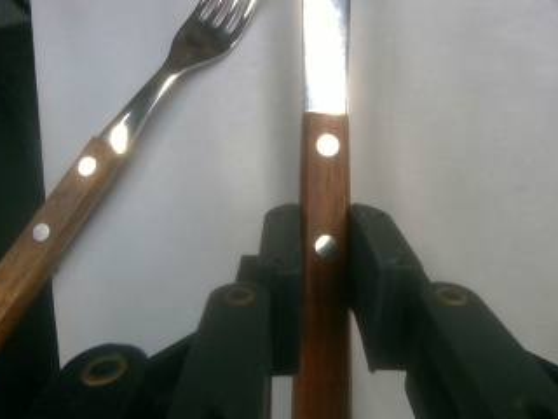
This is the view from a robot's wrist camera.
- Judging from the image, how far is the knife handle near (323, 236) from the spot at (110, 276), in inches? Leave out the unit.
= 3.4
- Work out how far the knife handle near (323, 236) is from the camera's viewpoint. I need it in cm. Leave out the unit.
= 8.8
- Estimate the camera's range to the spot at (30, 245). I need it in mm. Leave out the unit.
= 131
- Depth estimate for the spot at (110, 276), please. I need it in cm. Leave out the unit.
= 13.5
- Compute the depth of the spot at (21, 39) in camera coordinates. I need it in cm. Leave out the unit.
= 29.5
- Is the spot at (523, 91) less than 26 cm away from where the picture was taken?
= yep
